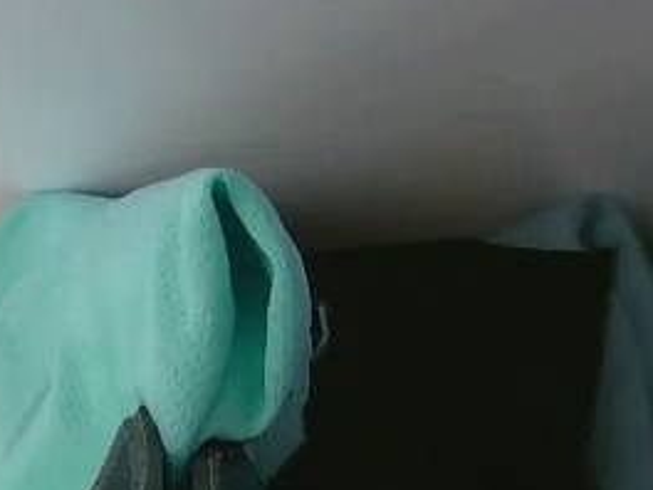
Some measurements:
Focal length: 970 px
**Question:** Find which of the spot at x=92, y=102 and the spot at x=258, y=300 lies farther from the camera.
**Answer:** spot at x=92, y=102

**Question:** Find which of the spot at x=505, y=345 and the spot at x=557, y=3 lies farther from the camera.
**Answer:** spot at x=505, y=345

**Question:** Find which of the spot at x=95, y=23 and the spot at x=283, y=139 lies farther from the camera.
**Answer:** spot at x=283, y=139

